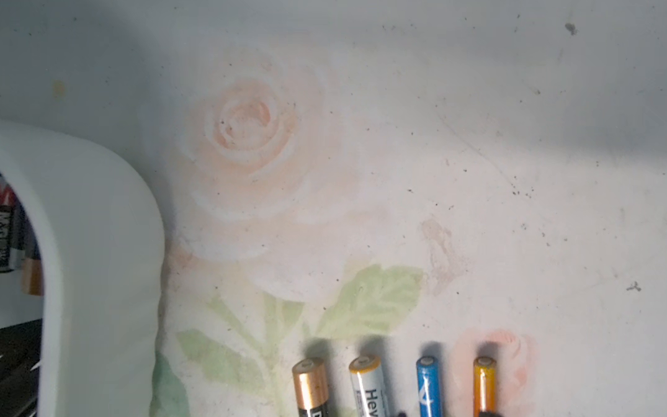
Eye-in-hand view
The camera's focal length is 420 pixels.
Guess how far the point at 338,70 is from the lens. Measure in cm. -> 18.4 cm
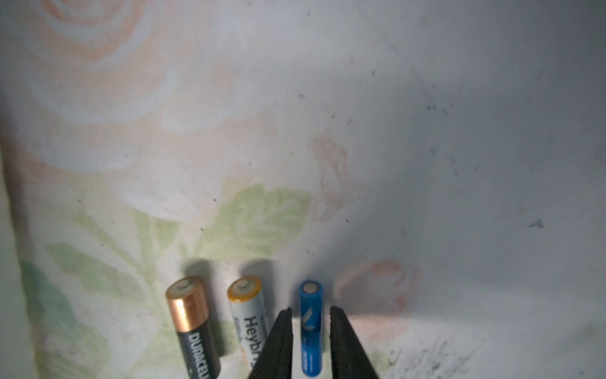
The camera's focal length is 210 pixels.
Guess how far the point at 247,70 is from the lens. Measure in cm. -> 7.4 cm
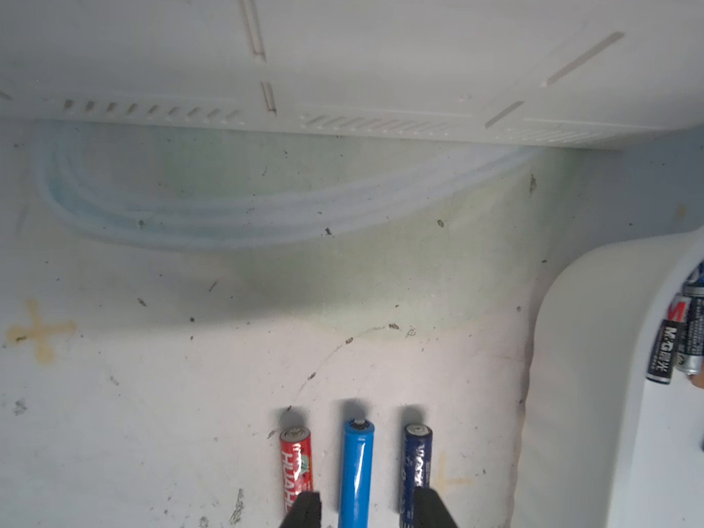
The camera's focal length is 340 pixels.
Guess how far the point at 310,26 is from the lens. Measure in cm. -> 7.6 cm
